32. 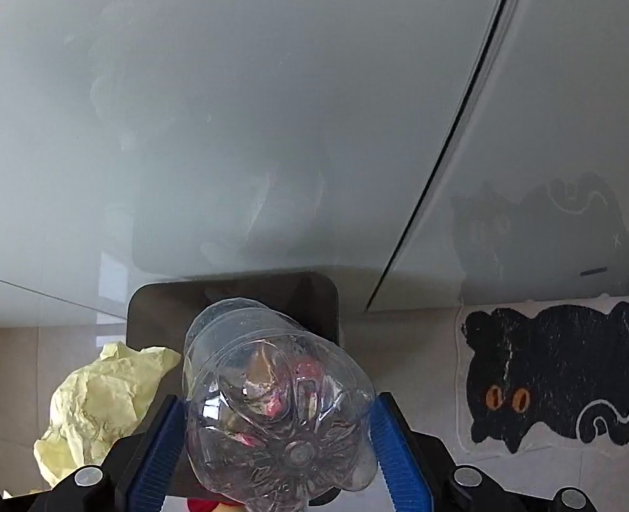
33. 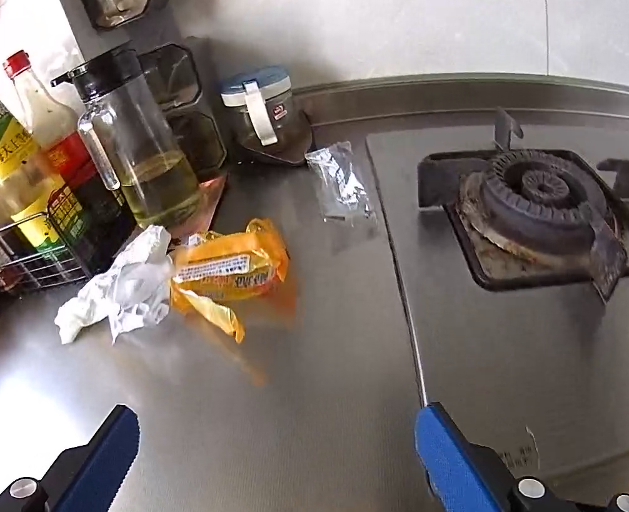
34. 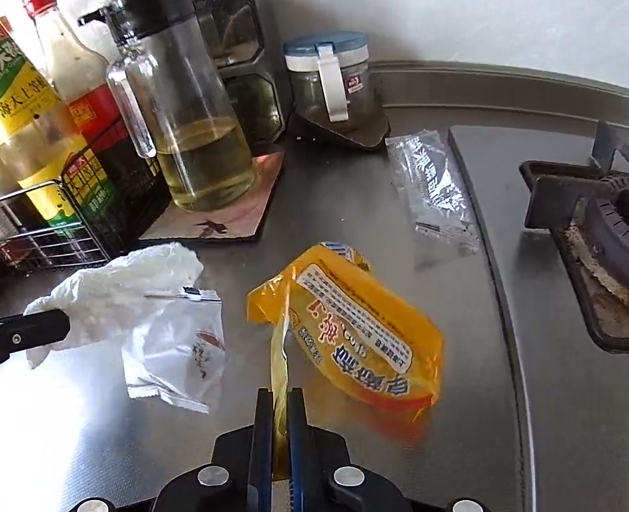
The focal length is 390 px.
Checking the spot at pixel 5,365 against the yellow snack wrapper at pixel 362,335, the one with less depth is the yellow snack wrapper at pixel 362,335.
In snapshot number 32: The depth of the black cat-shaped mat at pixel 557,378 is 62.0 cm.
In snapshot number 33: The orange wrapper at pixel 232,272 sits 26.8 cm from the camera.
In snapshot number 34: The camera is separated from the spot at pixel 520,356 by 17.7 cm.
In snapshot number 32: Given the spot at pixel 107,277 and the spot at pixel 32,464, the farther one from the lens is the spot at pixel 32,464.
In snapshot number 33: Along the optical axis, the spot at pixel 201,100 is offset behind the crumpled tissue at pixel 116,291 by 15.9 cm.
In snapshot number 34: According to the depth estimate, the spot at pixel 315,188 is 33.0 cm from the camera.
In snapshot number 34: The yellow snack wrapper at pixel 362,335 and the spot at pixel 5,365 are 28.9 cm apart.
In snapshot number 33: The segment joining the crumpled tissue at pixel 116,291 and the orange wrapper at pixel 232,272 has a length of 9.3 cm.
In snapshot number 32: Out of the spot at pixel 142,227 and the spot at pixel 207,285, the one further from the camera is the spot at pixel 207,285.
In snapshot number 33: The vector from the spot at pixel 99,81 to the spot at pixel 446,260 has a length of 32.3 cm.
